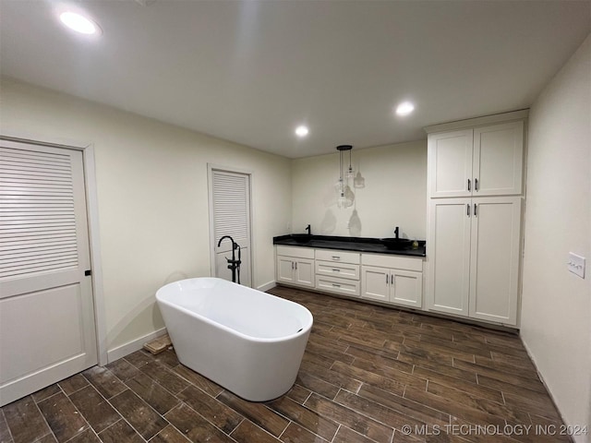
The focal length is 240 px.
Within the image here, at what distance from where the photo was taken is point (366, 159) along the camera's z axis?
4.05 meters

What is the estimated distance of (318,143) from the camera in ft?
12.0

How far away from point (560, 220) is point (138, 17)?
115 inches

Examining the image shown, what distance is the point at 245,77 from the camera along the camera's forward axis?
178 cm

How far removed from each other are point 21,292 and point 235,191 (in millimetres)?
2421

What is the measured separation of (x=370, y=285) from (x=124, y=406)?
118 inches

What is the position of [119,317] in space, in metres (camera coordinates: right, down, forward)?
(-1.76, 0.97, 2.37)

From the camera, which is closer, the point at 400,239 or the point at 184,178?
the point at 184,178

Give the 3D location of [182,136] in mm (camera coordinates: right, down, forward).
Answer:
(-1382, -1043, 2889)

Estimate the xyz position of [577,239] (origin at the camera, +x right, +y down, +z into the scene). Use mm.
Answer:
(1736, 111, 1455)

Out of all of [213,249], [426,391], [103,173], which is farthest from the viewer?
[213,249]

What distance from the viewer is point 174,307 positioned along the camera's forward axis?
82.2 inches

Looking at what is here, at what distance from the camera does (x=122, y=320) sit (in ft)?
7.82

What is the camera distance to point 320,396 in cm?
184

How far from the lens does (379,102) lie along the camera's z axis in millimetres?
2248

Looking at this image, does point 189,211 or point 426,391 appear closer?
point 426,391

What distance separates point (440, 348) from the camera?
2.45 metres

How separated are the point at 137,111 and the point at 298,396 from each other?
3.02 metres

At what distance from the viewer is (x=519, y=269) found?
256 cm

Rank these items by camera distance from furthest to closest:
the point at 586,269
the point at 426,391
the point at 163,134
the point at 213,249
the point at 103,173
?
the point at 213,249 → the point at 163,134 → the point at 103,173 → the point at 426,391 → the point at 586,269

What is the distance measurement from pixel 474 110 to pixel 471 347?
2.46 m

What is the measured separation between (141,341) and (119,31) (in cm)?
270
